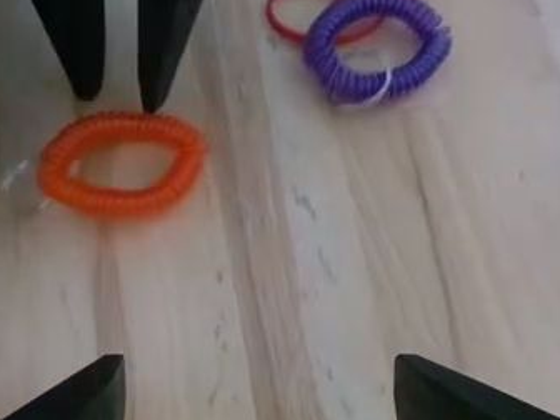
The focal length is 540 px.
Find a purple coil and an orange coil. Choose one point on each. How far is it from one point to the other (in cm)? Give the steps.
Purple coil: pixel (354, 89), depth ≈ 19.3 cm
Orange coil: pixel (100, 130), depth ≈ 18.7 cm
Difference across the image ≈ 9.1 cm
Depth difference = 19.3 - 18.7 = 0.6 cm
Straight-line distance = √(difference across the image² + depth difference²) = √(9.1² + 0.6²) = 9.1 cm
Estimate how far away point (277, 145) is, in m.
0.195
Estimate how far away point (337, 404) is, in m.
0.175
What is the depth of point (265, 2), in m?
0.209
